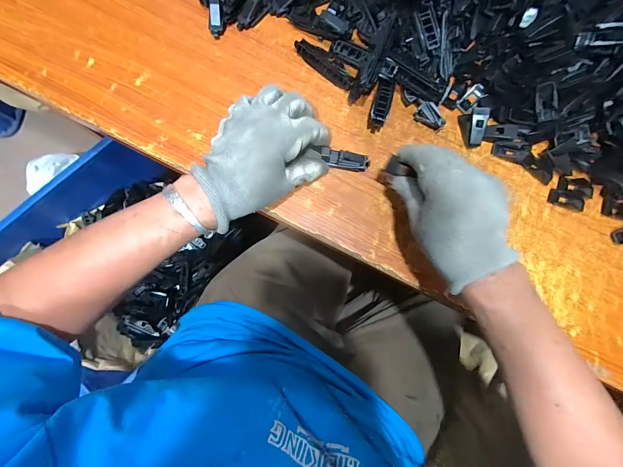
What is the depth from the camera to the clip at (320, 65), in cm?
33.7
